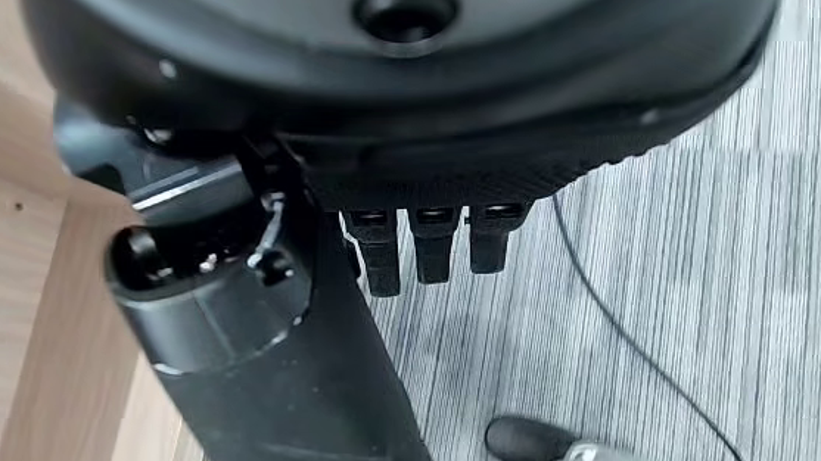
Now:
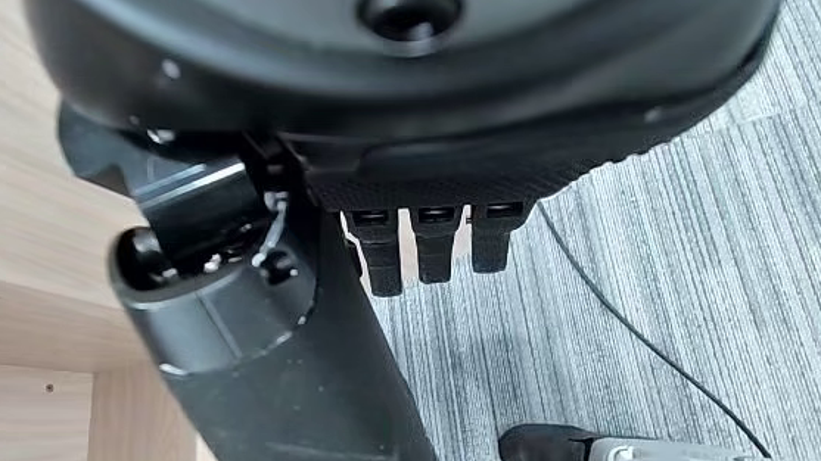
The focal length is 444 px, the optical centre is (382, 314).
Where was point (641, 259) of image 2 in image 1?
[620, 255]
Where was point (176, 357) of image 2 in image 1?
on the gripper
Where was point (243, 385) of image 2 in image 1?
on the gripper
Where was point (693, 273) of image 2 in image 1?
[662, 281]
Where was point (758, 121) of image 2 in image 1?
[779, 155]
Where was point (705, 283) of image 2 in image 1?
[668, 294]
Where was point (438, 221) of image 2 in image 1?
on the gripper
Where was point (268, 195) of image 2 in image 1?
on the gripper
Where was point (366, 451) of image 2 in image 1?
on the gripper
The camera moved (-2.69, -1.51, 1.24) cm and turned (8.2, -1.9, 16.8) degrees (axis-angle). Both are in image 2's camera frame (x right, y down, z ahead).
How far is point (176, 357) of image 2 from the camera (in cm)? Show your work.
In image 1: it moves with the camera, so can't triangulate
Depth by eye ≈ 6.6 cm
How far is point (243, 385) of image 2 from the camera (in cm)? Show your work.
In image 1: it moves with the camera, so can't triangulate
Depth by eye ≈ 6.9 cm
